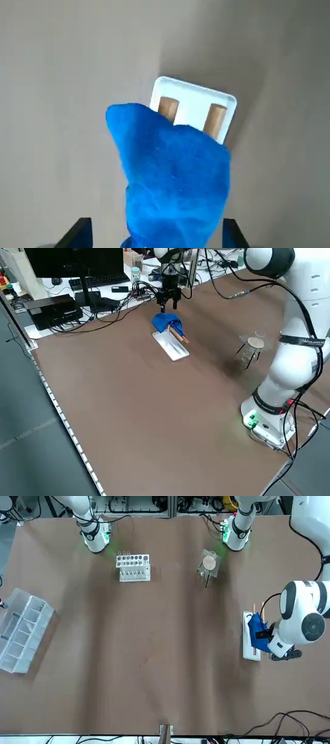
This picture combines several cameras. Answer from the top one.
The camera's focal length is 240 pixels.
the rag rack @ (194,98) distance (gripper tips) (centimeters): 19
